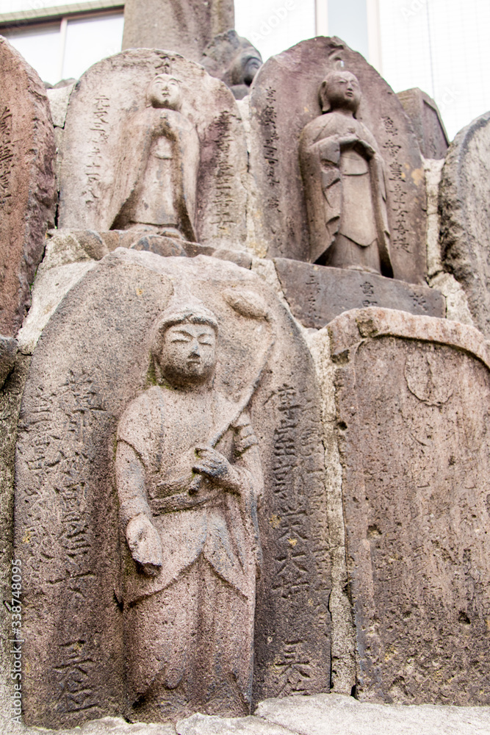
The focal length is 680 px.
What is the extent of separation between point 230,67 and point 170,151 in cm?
281

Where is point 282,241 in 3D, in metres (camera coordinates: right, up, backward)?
(0.25, 0.85, -4.59)

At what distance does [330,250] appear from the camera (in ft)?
15.1

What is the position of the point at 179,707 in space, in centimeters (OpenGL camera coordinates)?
(-26, -134, -270)

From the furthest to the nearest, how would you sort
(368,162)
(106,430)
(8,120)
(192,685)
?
(368,162) > (8,120) > (106,430) > (192,685)

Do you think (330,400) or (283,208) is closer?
(330,400)

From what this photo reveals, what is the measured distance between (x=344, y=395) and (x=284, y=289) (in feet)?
2.94

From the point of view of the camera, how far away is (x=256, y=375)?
351 centimetres

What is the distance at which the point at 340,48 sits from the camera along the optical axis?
17.9 feet

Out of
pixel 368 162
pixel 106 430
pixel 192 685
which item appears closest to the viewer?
pixel 192 685

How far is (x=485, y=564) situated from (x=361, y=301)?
1.73 meters

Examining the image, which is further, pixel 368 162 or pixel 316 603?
pixel 368 162

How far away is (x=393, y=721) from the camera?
2.83m

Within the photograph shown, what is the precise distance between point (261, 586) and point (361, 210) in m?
2.71

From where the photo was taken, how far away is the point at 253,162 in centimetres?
474

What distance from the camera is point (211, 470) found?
9.78 ft

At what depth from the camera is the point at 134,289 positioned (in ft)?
11.6

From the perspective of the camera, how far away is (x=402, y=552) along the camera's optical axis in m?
3.33

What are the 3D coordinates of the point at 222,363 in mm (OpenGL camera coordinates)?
(-117, 21, -3521)

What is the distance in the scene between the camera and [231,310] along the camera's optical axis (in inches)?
144

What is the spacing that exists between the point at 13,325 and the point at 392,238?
2746mm

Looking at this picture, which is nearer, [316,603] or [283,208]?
[316,603]

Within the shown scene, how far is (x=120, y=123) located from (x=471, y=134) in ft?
8.43
